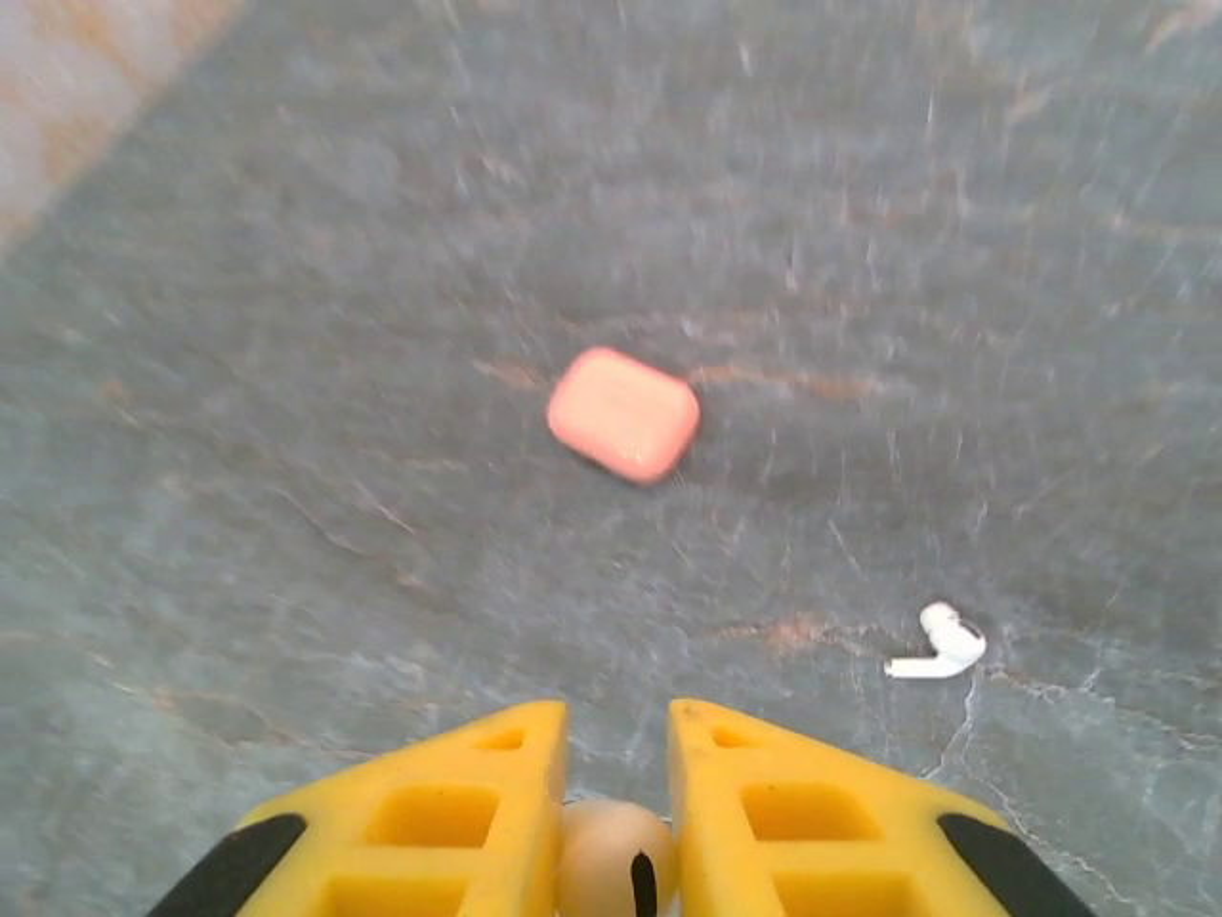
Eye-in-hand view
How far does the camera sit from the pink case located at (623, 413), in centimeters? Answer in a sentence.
The pink case located at (623, 413) sits 29.9 cm from the camera.

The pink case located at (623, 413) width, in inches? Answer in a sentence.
To fit around the pink case located at (623, 413), the fingers should spread 2.4 in.

